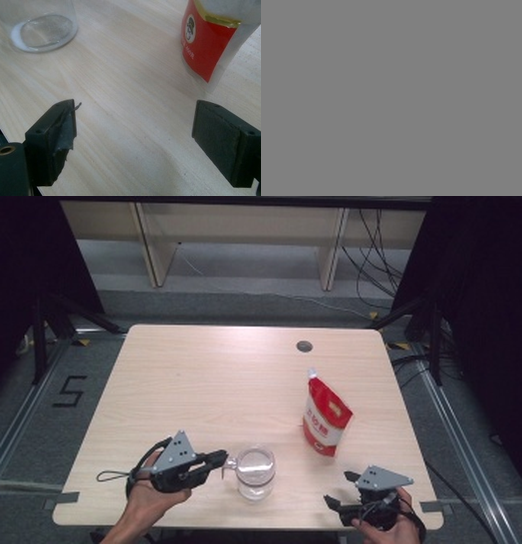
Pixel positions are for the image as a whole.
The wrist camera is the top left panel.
[request] Where along the depth axis is the sugar pouch at (215, 42), counting from the camera? No need to be exact.
[reply] 5 in
[request] Please report the distance between the lens and point (11, 134). No need to be exact.
[reply] 5 in
[request] does point (92, 120) exceed 10 in in distance from the camera
Reply YES or NO.
[reply] NO
[request] Estimate the camera's range to point (124, 162). No need to be exact.
[reply] 5 in
